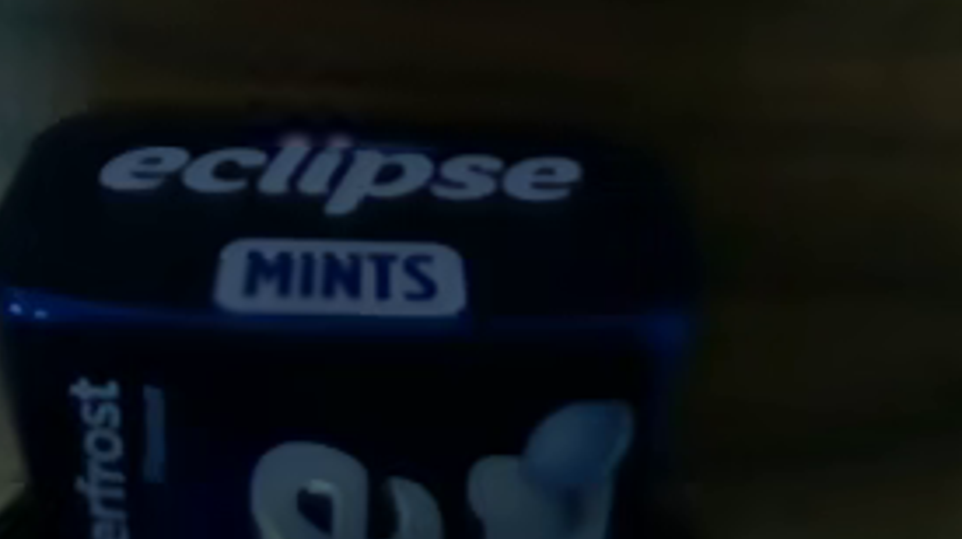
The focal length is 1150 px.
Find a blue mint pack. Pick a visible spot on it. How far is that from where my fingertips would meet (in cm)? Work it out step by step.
Where the fingertips would meet: at (357, 468), depth ≈ 9.9 cm
Blue mint pack: at (341, 320), depth ≈ 5.9 cm
Forward = object depth - fingertip depth = 5.9 - 9.9 = -4.0 cm
Right of the fingertips ≈ -0.1 cm
Down from the fingertips ≈ -2.0 cm
Straight-line distance = √(forward² + right² + down²) = √((-4.0)² + (-0.1)² + (-2.0)²) = 4.5 cm
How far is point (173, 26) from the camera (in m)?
0.075
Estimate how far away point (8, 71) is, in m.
0.076
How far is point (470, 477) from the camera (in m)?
0.062
